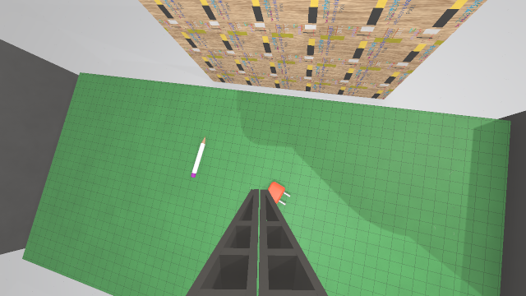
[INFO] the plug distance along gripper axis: 24.5 centimetres
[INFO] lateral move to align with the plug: 3.2 centimetres right
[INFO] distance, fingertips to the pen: 37.5 centimetres
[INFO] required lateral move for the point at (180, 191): Left
